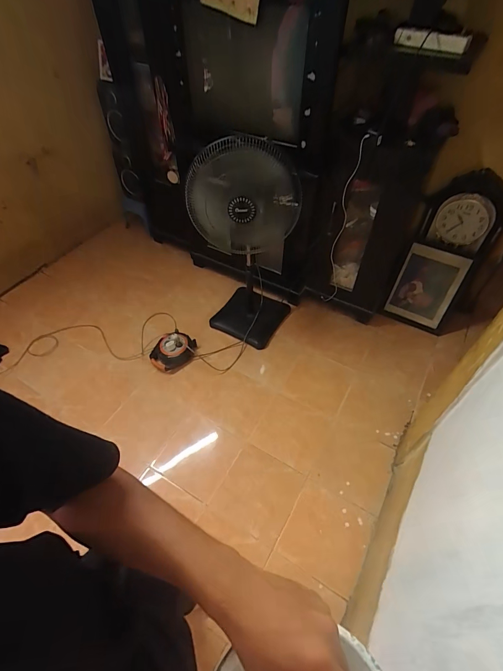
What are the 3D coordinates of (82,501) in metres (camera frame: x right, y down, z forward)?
(-0.183, 0.179, 0.372)

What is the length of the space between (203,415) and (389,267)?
4.110ft

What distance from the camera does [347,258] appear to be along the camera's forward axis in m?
1.874

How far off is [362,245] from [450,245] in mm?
432

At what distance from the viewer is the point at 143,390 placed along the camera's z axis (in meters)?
1.675

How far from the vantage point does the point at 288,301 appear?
6.497ft

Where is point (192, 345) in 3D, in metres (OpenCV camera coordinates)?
(-0.304, 0.052, 1.764)

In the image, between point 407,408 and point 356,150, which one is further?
point 407,408

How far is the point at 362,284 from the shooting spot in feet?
6.268

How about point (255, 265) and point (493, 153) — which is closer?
point (493, 153)

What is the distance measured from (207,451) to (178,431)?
0.164 meters

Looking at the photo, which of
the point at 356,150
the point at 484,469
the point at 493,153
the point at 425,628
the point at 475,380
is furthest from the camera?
the point at 493,153

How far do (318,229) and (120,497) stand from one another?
5.078 ft

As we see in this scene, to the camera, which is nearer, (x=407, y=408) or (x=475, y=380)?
(x=475, y=380)

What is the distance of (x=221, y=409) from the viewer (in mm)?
1602

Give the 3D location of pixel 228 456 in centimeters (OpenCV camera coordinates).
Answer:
(-10.1, 53.2, 150.9)

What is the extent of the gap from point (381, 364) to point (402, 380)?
0.123m

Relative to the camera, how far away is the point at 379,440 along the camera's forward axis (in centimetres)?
147.3

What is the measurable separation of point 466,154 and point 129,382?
185.2 cm

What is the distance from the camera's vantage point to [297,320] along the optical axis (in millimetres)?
1932

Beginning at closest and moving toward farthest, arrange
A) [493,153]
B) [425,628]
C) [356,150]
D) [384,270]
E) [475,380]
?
1. [425,628]
2. [475,380]
3. [356,150]
4. [493,153]
5. [384,270]

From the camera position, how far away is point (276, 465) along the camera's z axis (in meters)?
1.463

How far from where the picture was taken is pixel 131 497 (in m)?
0.365
